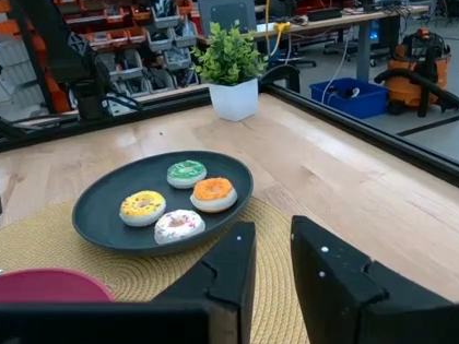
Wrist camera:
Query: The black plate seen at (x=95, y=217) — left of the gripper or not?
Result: Yes.
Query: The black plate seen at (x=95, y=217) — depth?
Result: Its depth is about 380 millimeters.
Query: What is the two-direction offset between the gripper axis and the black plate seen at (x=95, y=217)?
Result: It's 165 millimeters to the left and 127 millimeters down.
